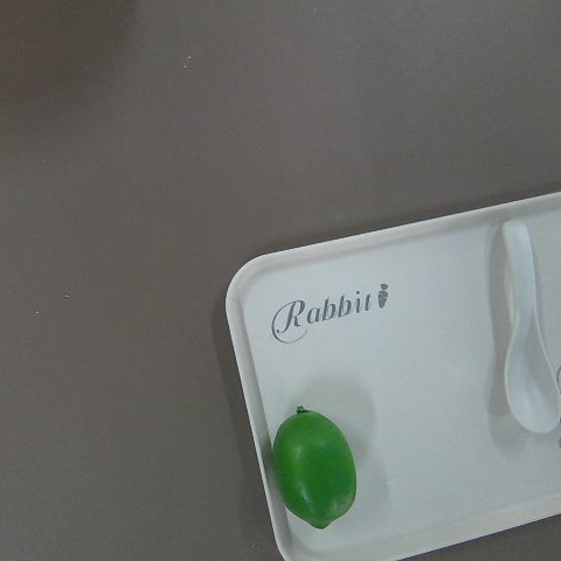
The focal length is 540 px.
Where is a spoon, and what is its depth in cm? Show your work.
Pixel: (533, 394)
Opposite edges: (501, 229), (540, 433)
Span in the image = sqrt((540 - 501)^2 + (433 - 229)^2) = 208 px
Real span: about 14.6 cm
Distance = focal length * real span / span in the image = 540 * 14.6 / 208 = 37.9 cm
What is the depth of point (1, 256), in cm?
36.1
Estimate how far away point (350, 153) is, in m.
0.388
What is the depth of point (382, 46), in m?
0.394
